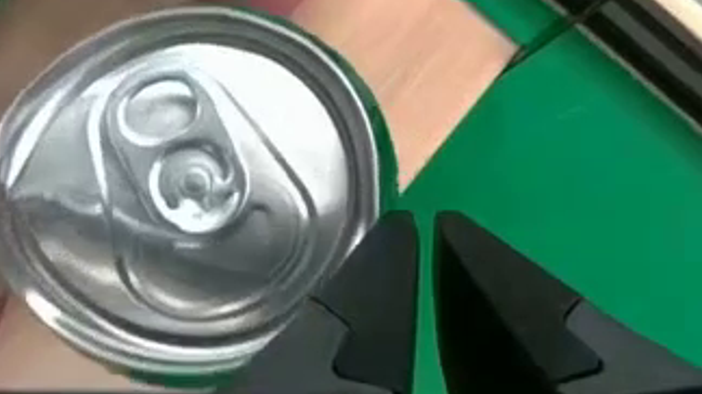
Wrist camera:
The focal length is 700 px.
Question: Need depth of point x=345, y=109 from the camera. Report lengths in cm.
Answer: 11.6 centimetres.

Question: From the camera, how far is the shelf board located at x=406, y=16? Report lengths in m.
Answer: 0.232 metres.

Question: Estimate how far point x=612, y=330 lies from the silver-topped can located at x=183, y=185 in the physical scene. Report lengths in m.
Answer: 0.069 metres.

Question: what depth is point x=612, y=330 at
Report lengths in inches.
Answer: 2.7 inches.

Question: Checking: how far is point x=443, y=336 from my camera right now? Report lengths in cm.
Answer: 9.9 centimetres.

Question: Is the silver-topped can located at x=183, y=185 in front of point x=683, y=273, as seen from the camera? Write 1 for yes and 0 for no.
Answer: 1

